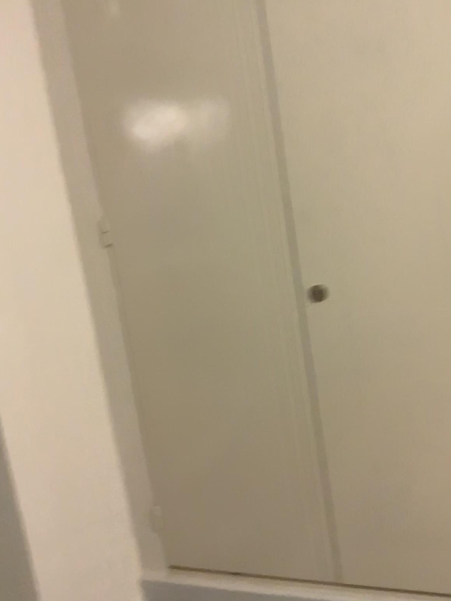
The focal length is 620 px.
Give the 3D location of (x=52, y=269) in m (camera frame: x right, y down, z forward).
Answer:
(-0.49, -0.09, 1.79)

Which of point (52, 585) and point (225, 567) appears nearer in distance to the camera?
point (52, 585)

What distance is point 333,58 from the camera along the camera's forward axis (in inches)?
60.6

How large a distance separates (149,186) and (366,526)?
1181 millimetres

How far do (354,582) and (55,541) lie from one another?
88 centimetres

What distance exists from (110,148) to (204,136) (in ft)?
1.03

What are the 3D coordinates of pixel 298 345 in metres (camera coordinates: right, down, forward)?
(0.21, 0.13, 1.77)

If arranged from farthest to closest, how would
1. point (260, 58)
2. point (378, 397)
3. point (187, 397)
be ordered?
point (187, 397) > point (378, 397) > point (260, 58)

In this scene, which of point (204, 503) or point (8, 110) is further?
point (204, 503)

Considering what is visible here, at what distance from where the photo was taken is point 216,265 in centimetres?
181

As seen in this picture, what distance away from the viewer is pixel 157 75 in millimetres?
1742

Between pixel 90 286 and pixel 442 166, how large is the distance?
42.9 inches

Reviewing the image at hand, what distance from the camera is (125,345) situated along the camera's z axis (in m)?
2.01

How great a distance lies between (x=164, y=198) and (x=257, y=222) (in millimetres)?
300

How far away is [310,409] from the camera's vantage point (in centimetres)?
181

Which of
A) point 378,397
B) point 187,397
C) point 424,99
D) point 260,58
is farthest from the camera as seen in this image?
point 187,397

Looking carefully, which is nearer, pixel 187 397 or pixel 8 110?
pixel 8 110

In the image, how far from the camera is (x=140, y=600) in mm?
2125

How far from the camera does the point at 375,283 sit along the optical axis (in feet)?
5.39

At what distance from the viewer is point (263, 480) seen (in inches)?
76.1

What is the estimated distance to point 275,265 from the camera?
174 cm

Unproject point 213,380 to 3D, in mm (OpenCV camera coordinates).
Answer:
(-35, 244, 1914)

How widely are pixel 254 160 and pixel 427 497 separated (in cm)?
105
